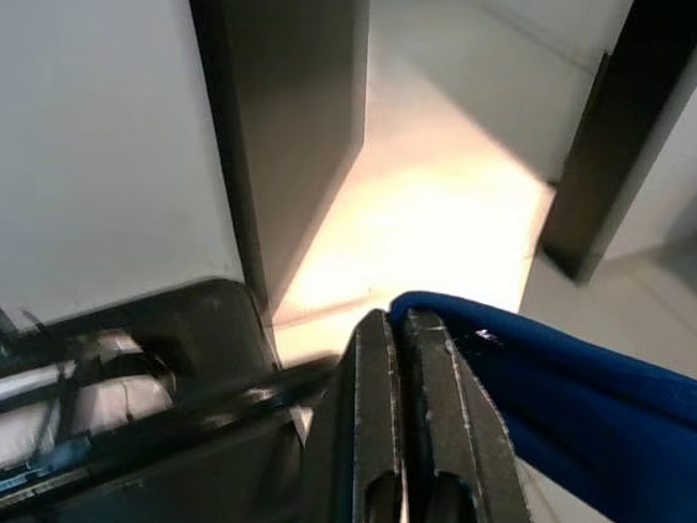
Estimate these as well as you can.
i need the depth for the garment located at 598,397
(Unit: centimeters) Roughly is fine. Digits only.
10

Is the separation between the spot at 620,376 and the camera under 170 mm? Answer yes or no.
Yes

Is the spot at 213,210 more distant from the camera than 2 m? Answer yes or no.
No

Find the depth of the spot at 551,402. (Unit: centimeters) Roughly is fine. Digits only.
10

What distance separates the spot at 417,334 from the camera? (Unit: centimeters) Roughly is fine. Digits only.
9

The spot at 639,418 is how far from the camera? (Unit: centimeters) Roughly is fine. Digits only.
9

